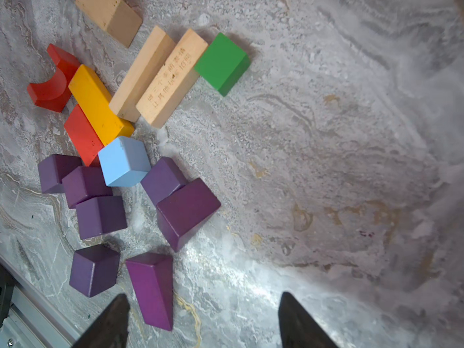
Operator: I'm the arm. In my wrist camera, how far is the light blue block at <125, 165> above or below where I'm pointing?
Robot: 1.7 centimeters up.
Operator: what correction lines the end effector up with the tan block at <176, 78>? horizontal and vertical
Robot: 2.0 centimeters left, 7.6 centimeters up.
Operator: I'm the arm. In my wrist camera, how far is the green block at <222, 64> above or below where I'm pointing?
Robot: 8.5 centimeters up.
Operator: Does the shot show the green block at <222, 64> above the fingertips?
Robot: Yes.
